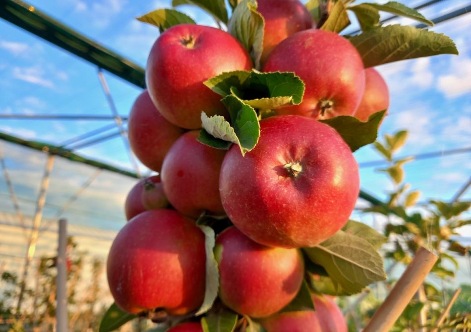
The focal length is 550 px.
- depth of the green leaf at (400,44): 39.9cm.
